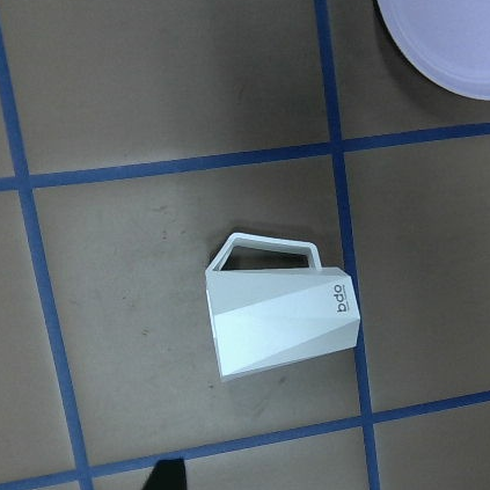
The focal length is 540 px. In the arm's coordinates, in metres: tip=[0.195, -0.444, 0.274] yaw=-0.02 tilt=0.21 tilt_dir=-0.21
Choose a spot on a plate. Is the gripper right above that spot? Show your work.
Plate: pixel (484, 44)
Spot straight below the gripper: (264, 311)
Offset right in the picture ≈ 0.192 m
Offset up in the picture ≈ 0.198 m
Picture right, in the arm's axes = (cos(yaw), sin(yaw)) = (cos(-0.02), sin(-0.02)) = (1.000, -0.020)
Picture up, in the arm's axes = (-sin(yaw), cos(yaw)) = (0.020, 1.000)
Move = offset right × picture right + offset up × picture up = 0.192 × (1.000, -0.020) + 0.198 × (0.020, 1.000) = (0.196, 0.194) m
Goal = tip + move = (0.195, -0.444) + (0.196, 0.194) = (0.391, -0.250) m
Length of the move = √(0.196² + 0.194²) = 0.276 m
Lined up (within 0.02 m)? 0.276 ≥ 0.02, so no
